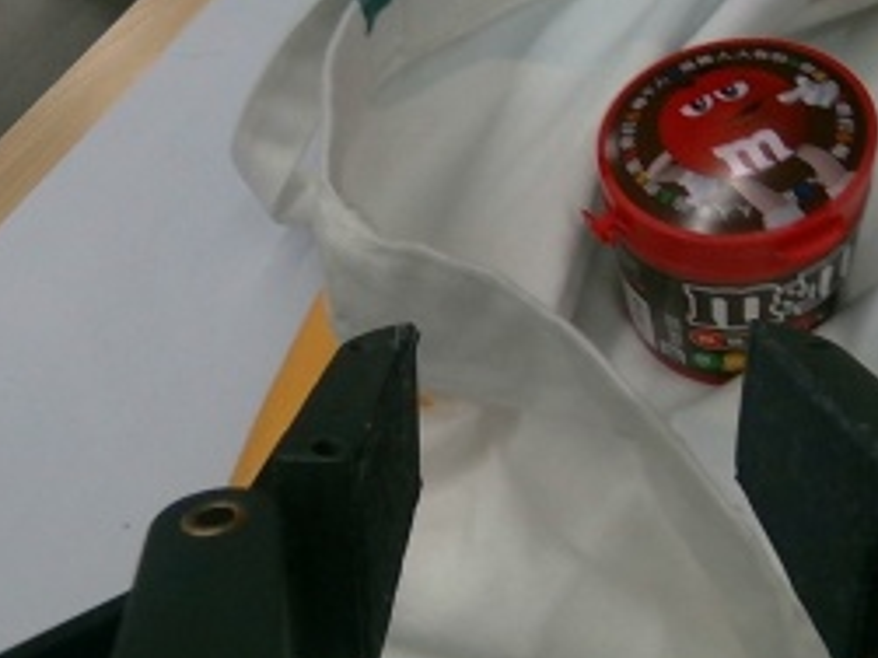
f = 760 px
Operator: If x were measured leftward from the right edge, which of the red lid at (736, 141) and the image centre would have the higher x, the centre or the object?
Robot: the centre
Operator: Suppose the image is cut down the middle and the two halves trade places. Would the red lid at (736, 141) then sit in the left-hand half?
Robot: yes
